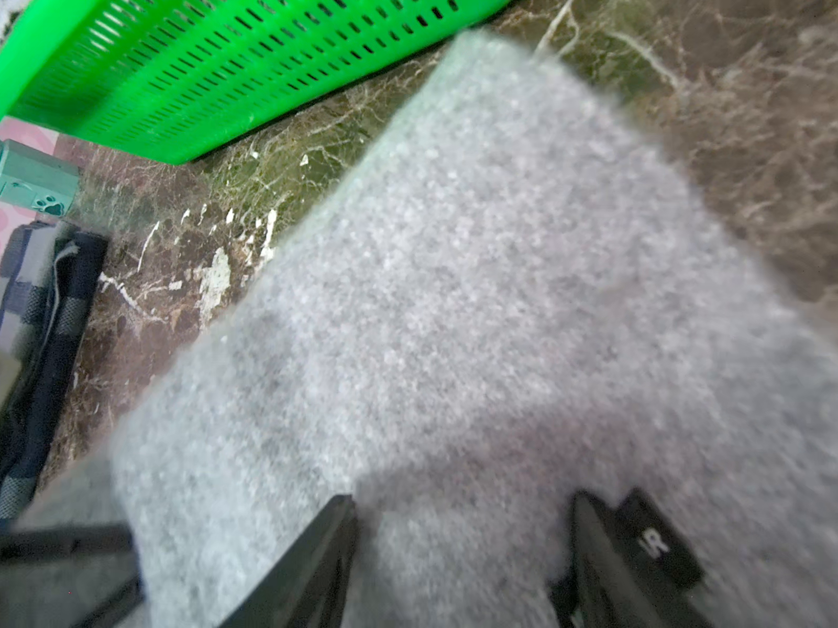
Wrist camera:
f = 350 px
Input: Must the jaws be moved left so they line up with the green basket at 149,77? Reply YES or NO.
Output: YES
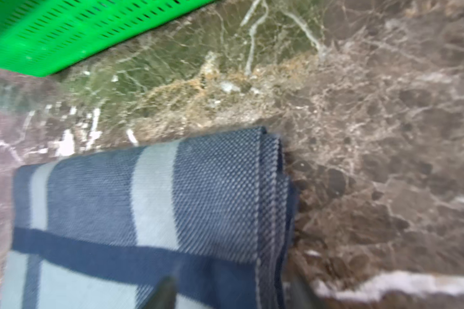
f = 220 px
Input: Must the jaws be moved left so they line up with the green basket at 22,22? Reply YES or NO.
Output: YES
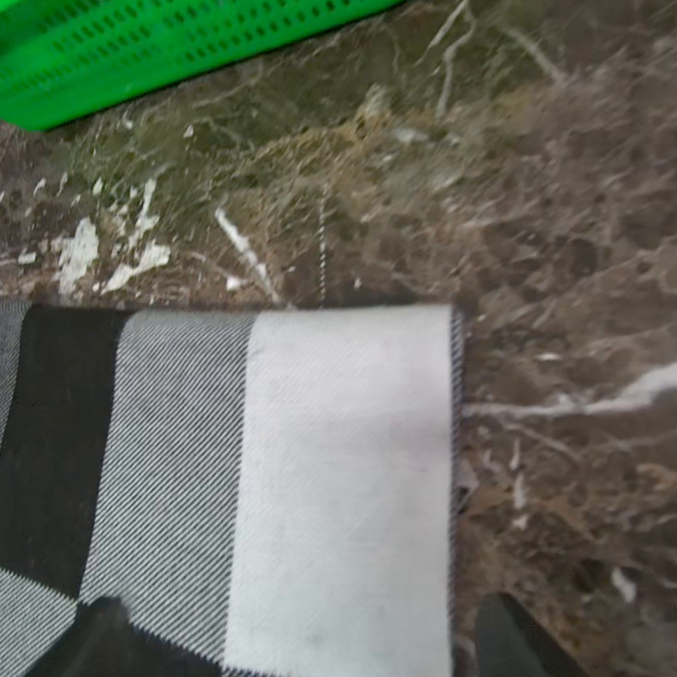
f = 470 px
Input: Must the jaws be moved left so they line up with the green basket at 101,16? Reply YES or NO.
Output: YES
